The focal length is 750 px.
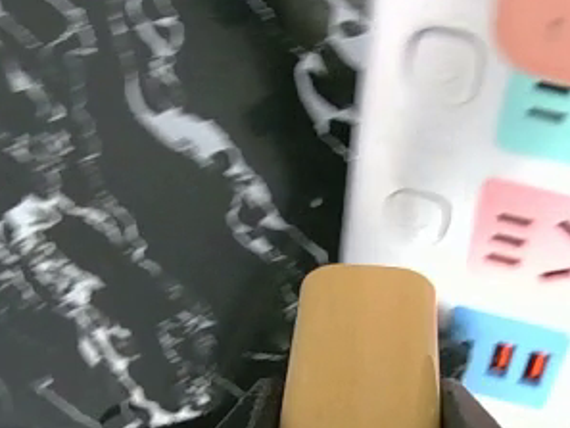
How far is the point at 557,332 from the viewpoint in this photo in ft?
0.640

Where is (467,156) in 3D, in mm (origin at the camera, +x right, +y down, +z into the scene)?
(43, -13, 175)

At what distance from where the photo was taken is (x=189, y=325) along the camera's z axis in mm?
290

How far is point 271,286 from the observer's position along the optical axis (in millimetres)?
264

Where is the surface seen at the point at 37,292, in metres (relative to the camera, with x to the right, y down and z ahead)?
(-0.098, 0.032, 0.308)

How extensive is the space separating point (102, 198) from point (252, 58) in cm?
8.2

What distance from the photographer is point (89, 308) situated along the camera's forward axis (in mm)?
303

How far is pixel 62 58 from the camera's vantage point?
23.8cm

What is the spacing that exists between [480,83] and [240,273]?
0.414 feet

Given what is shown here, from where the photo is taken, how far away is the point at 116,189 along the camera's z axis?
0.857 feet

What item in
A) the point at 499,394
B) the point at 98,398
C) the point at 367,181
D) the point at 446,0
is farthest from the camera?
the point at 98,398

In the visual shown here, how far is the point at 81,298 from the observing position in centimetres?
30.2

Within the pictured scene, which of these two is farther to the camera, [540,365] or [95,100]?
[95,100]

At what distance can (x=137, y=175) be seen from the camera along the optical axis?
0.836 feet

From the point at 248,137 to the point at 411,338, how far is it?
118 mm

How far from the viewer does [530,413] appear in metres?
0.215

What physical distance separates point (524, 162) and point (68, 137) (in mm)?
151

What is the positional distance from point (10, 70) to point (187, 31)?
0.211 feet

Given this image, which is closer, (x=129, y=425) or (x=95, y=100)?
(x=95, y=100)

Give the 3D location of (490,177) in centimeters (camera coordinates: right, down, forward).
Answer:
(4.9, -0.9, 17.6)

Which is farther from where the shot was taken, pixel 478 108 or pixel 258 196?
pixel 258 196

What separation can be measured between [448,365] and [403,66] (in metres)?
0.093

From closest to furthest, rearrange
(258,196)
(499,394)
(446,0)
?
(446,0), (499,394), (258,196)
